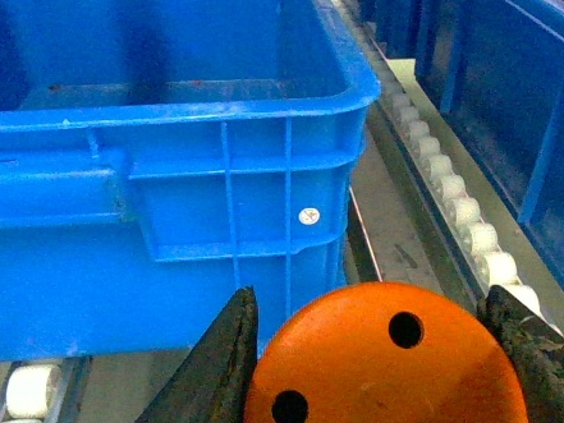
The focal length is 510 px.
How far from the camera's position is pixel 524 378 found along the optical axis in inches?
2.96

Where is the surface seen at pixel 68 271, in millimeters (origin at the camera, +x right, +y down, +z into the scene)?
(-100, 28, 243)

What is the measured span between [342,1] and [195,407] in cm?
89.2

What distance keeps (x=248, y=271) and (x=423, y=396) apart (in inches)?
7.31

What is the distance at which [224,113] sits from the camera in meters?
0.198

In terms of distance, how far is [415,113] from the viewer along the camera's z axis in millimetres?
580

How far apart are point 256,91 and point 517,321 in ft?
1.817

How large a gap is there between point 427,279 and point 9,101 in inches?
18.61

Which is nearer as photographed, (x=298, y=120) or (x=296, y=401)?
(x=296, y=401)

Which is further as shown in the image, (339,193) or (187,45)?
(187,45)

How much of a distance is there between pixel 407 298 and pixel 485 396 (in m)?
0.018

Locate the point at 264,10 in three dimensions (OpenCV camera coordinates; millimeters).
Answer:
(-20, -225, 576)

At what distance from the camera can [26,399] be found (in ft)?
0.969

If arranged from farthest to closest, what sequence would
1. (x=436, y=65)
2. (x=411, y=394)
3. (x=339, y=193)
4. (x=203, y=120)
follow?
(x=436, y=65)
(x=339, y=193)
(x=203, y=120)
(x=411, y=394)

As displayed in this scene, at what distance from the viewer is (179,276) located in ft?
0.829

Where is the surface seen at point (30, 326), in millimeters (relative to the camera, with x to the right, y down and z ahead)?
(-131, 60, 269)

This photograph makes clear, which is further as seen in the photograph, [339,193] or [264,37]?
[264,37]

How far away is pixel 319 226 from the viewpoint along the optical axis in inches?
9.73

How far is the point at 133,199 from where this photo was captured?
21.2 centimetres

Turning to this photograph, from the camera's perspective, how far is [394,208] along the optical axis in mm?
392

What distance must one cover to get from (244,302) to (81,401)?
0.266 meters

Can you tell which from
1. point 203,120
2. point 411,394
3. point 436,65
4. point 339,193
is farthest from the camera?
point 436,65

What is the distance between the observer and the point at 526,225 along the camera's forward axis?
392 mm
